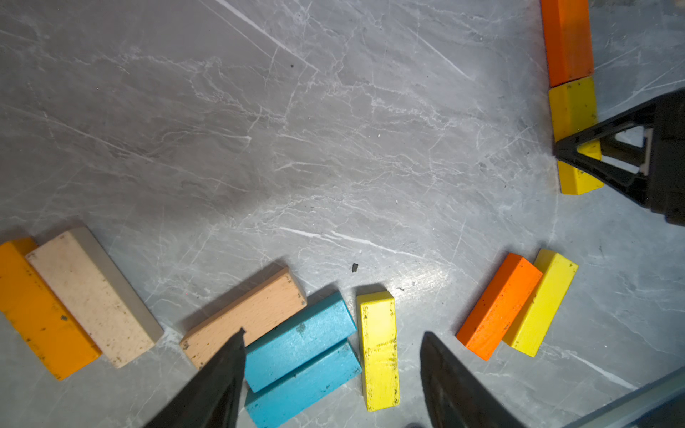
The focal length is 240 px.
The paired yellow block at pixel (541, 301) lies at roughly 8.5 in from the camera.
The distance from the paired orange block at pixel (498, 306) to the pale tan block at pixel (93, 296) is 12.1 in.
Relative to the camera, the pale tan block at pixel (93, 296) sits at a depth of 6.1 in.
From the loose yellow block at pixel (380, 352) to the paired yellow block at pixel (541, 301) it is 6.1 in.
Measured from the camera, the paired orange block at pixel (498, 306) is 8.3 in away.
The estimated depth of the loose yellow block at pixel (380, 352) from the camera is 7.7 in.
